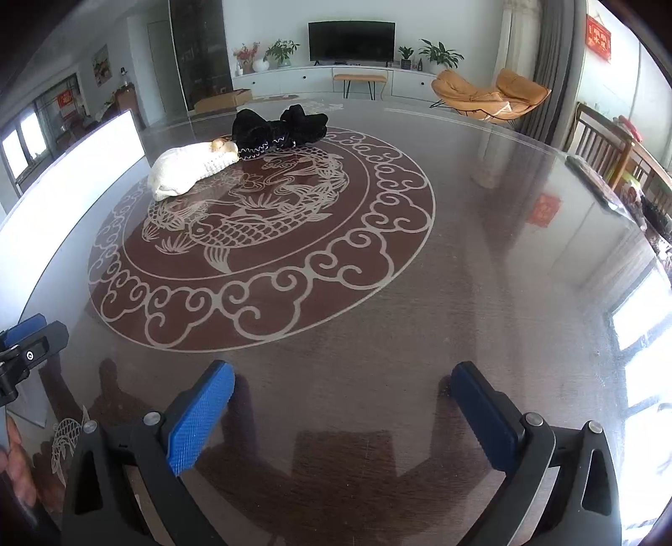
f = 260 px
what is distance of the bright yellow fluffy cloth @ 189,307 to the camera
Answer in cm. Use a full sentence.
This image doesn't seem to have a bright yellow fluffy cloth in it.

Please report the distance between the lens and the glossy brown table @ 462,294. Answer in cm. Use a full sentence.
In this image, the depth of the glossy brown table @ 462,294 is roughly 13.9 centimeters.

